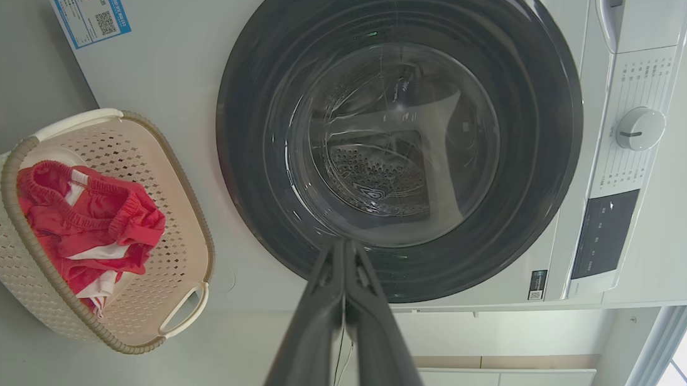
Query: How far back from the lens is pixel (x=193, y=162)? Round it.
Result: around 46 centimeters
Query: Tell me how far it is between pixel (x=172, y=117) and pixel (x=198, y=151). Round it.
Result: around 6 centimeters
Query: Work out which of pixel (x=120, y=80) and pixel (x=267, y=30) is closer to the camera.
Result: pixel (x=267, y=30)
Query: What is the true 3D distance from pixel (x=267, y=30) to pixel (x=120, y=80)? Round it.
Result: around 22 centimeters
